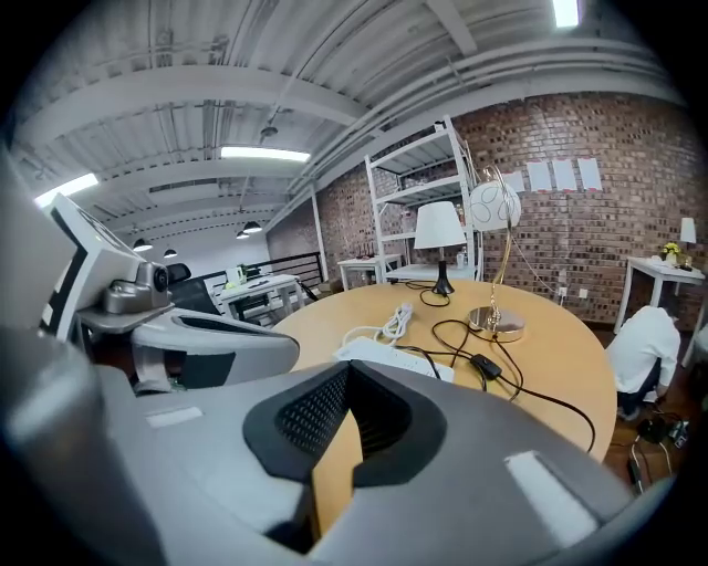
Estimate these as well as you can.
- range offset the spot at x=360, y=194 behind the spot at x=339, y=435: 2.466 m.
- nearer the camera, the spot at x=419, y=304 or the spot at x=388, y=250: The spot at x=419, y=304.
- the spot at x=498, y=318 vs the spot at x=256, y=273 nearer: The spot at x=498, y=318.
